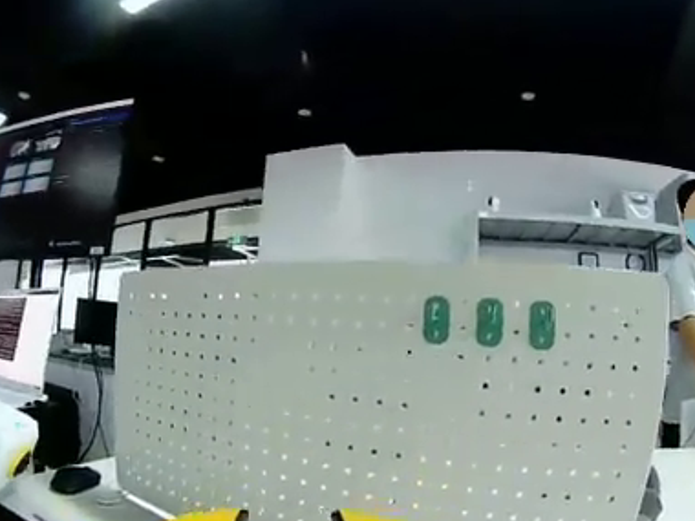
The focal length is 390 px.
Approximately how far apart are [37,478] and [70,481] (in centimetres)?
7.6

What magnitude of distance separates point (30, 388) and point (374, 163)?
9.750 ft

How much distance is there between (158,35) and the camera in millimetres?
2032

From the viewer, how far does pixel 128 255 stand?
472.3 cm

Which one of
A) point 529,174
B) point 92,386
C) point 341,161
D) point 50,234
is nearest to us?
point 50,234

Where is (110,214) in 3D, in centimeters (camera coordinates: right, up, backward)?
(-44.2, 10.4, -64.0)

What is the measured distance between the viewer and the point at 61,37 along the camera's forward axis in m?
1.75

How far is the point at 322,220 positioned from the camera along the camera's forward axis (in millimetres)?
3008

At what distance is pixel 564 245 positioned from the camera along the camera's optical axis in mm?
2531

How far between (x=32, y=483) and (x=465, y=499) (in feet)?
2.13

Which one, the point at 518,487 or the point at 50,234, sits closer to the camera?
the point at 518,487

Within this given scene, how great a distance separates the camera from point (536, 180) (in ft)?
8.92

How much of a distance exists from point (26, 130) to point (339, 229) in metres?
2.40

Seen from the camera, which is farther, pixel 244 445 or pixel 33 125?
pixel 33 125

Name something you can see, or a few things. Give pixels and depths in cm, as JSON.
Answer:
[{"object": "black mouse", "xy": [75, 478], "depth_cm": 44.9}, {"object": "dark monitor", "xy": [33, 181], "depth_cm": 63.4}, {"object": "plate", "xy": [390, 428], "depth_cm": 35.3}]

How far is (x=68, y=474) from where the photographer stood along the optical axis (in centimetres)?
45.1

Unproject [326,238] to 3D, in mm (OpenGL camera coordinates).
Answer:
(-156, 167, -2963)

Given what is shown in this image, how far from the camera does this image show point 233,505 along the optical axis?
0.39m
